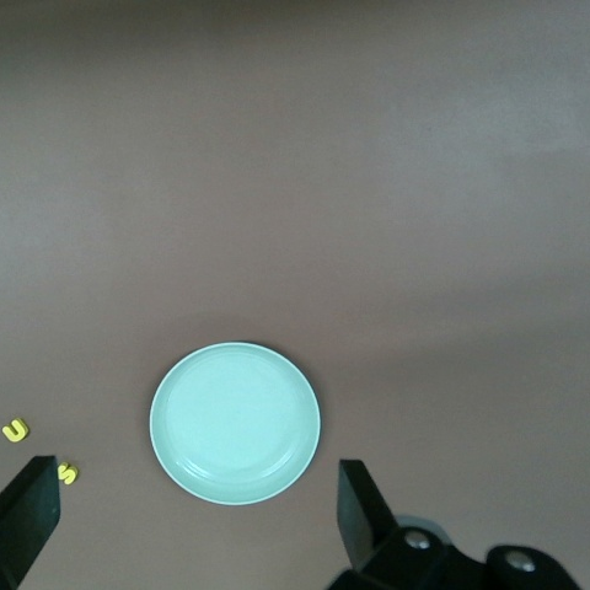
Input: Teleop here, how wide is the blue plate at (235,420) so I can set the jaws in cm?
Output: 19.7 cm
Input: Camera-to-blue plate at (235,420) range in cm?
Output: 57.2 cm
